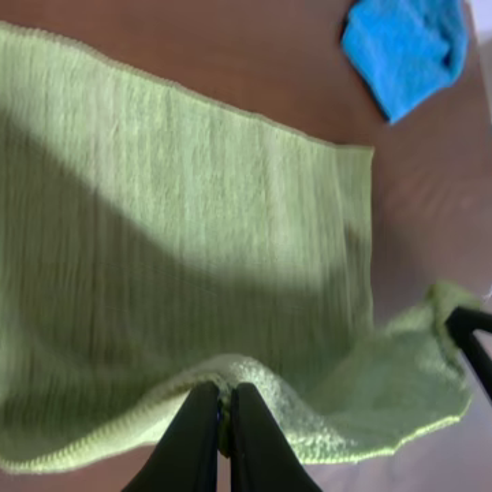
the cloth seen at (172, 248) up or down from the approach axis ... down
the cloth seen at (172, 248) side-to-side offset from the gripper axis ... left: 2.5 centimeters
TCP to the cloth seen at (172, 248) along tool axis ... 14.5 centimeters
